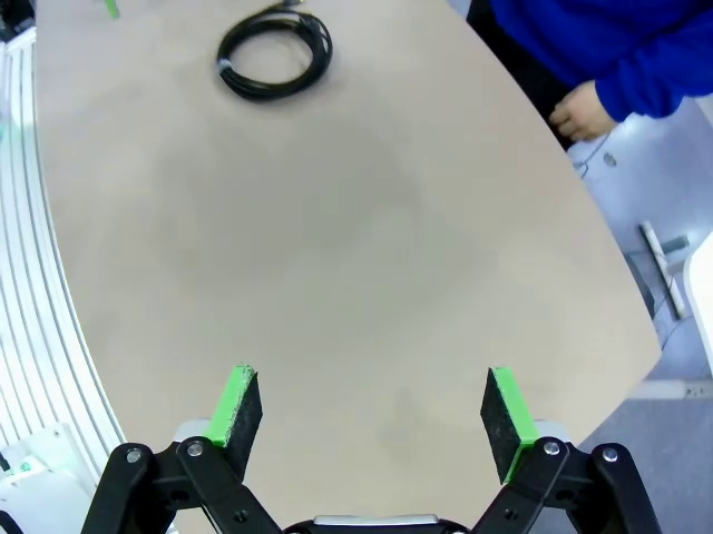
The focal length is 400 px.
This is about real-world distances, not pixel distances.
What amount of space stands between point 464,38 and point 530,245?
0.310m

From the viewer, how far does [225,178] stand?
0.393 m

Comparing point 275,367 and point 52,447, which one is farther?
point 52,447

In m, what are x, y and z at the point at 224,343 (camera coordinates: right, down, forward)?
(-0.122, 0.063, 0.357)

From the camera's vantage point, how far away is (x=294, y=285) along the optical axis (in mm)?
380

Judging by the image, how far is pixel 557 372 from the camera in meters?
0.401

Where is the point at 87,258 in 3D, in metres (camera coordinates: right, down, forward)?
(-0.276, -0.017, 0.353)

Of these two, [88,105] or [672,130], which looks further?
[672,130]

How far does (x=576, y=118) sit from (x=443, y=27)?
0.879ft

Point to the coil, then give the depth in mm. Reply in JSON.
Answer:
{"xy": [273, 50], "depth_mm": 439}

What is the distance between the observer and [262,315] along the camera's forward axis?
369mm

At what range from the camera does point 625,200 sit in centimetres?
158.6

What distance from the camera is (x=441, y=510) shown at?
1.148 ft

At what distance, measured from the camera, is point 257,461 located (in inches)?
13.28

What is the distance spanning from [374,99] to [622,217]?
1626 mm

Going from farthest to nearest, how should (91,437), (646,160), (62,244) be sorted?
(646,160) > (91,437) > (62,244)

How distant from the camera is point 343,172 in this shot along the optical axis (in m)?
0.414

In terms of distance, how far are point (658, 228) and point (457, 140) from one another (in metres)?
1.774
